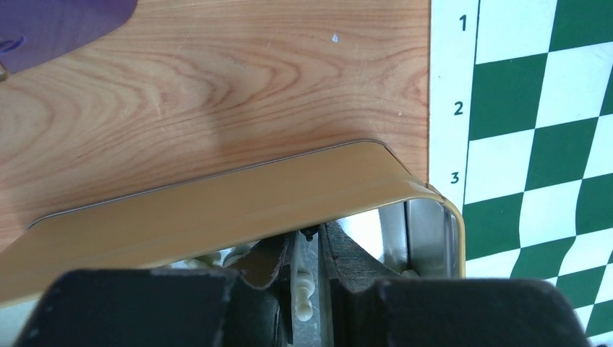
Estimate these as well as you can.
Pixel (197,94) is it farther from camera than pixel (443,125)? (Y/N) Answer: N
Pixel (176,67) or pixel (515,111), farther from camera? Answer: pixel (515,111)
How far is pixel (515,111) located from pixel (176,67)? Answer: 6.3 inches
i need the depth for pixel (564,70) Answer: 5.9 inches
